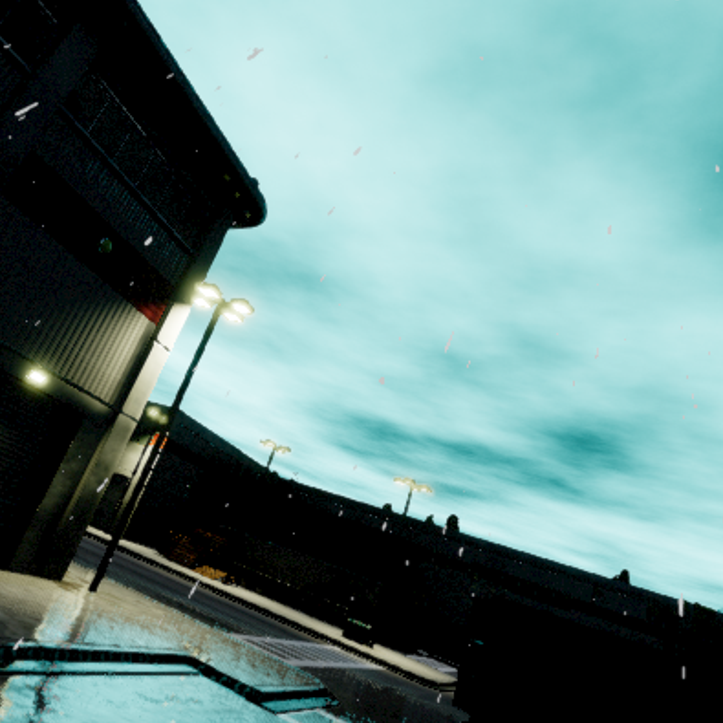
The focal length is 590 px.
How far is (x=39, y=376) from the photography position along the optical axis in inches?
590

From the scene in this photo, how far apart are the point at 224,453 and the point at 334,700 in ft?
141

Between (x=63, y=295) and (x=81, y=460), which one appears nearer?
(x=63, y=295)

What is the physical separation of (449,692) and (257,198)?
27125 millimetres

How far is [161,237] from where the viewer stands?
1839 centimetres

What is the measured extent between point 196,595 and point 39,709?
23.8 m

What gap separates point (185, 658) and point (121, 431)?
22.8 ft

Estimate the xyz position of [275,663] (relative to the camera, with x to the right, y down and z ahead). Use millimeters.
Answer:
(-2671, 8680, 18341)

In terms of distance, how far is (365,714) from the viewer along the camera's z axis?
17.9 m

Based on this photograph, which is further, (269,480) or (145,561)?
(269,480)

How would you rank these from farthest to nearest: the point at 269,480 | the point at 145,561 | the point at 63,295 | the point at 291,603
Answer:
1. the point at 269,480
2. the point at 291,603
3. the point at 145,561
4. the point at 63,295

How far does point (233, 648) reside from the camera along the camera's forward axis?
1788cm

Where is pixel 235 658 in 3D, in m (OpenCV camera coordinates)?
(-3.50, 7.77, 16.58)

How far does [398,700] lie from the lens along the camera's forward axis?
76.3 ft

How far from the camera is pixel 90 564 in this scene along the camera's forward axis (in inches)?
1029

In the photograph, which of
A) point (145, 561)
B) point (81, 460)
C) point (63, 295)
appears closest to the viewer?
point (63, 295)

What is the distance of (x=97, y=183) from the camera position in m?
15.6

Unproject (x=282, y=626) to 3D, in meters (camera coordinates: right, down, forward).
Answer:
(-4.39, 13.63, 32.60)

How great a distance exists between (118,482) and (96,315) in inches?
1471

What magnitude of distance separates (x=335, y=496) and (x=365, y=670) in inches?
1531

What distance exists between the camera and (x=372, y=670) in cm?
2915

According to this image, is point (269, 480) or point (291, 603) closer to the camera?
point (291, 603)

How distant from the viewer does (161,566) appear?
38.2 m
